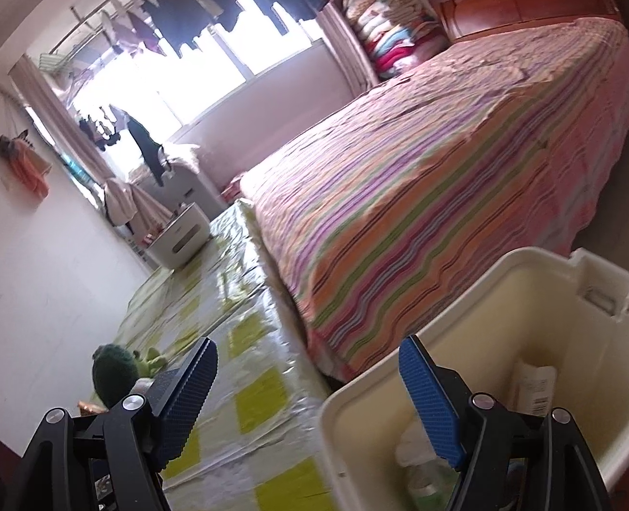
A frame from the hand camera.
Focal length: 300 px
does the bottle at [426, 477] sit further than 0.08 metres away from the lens Yes.
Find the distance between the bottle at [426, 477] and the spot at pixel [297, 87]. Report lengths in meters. Estimated: 3.05 metres.
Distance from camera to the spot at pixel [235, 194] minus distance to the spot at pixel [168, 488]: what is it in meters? by 2.23 metres
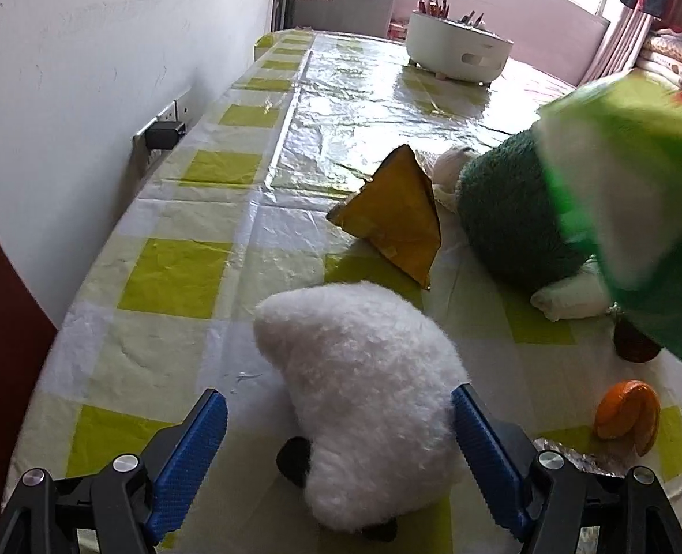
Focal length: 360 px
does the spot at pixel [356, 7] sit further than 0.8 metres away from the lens Yes.
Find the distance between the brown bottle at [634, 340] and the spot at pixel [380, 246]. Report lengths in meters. Estimated: 0.20 metres.
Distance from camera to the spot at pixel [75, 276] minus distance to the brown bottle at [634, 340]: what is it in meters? by 0.21 metres
